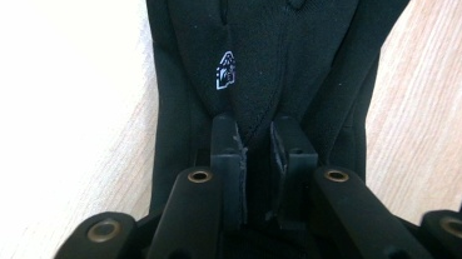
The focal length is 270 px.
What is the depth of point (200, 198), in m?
0.07
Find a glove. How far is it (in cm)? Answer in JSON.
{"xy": [268, 54], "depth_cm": 9.8}
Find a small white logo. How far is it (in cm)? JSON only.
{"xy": [227, 71], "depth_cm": 9.8}
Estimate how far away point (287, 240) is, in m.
0.10
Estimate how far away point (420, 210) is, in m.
0.13
